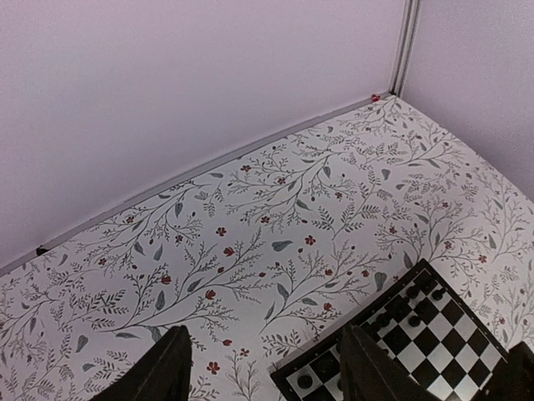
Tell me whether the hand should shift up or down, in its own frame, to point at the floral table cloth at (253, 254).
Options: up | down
down
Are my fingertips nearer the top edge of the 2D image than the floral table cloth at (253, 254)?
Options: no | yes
no
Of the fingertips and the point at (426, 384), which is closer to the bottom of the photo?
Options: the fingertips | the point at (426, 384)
the point at (426, 384)
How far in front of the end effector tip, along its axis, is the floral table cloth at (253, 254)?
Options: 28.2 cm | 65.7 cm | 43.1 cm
28.2 cm
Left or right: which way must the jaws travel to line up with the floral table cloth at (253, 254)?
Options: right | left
left
